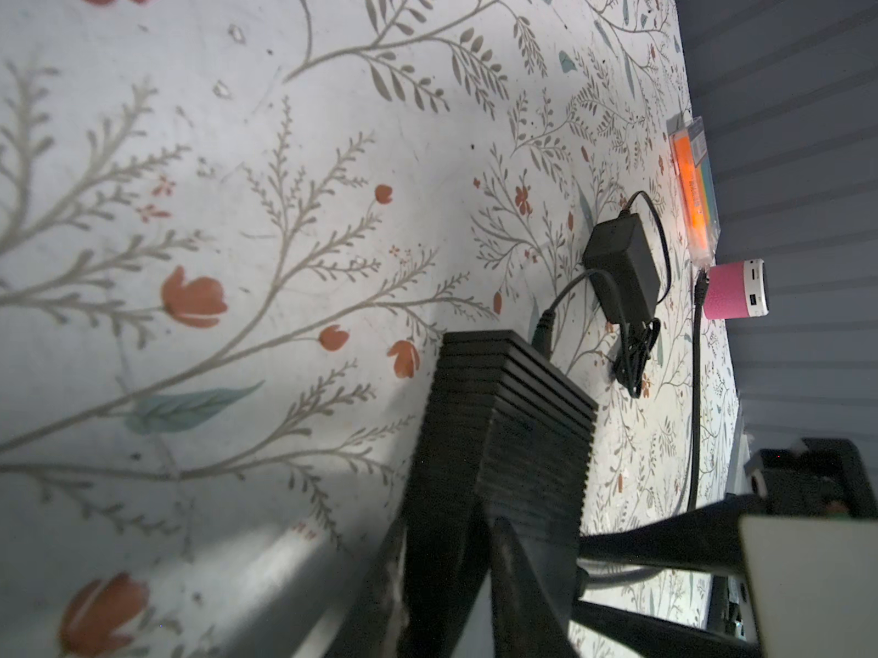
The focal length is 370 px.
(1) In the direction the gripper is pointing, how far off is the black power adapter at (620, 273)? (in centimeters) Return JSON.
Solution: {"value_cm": 13.2}
